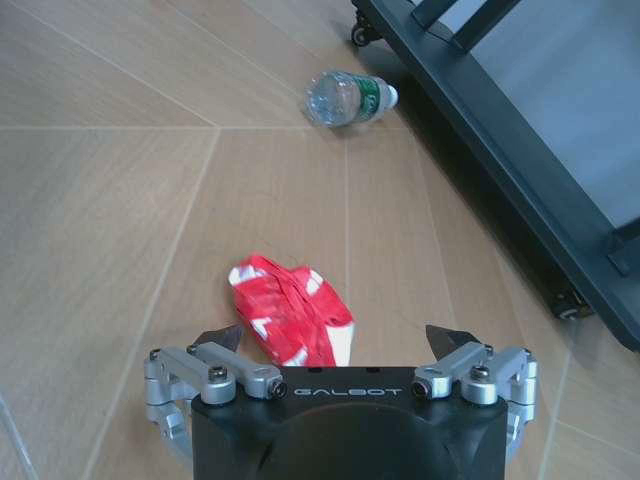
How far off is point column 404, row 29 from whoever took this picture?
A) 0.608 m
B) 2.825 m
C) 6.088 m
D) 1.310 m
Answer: A
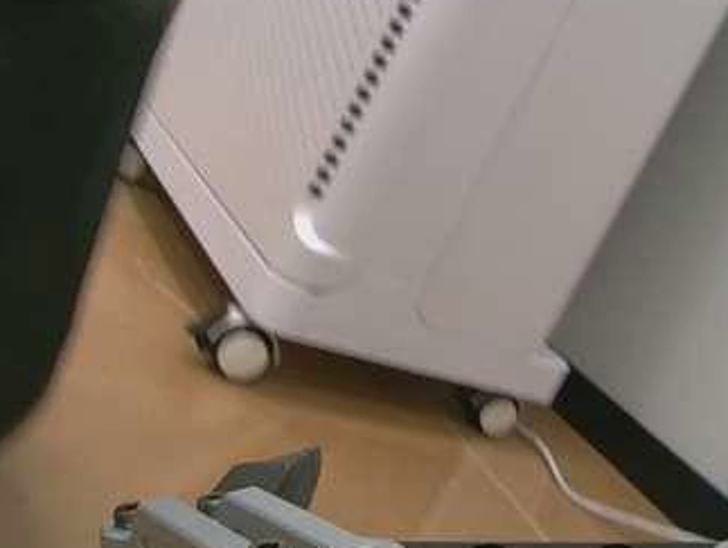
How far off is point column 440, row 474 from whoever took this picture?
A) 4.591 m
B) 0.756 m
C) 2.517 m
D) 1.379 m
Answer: B
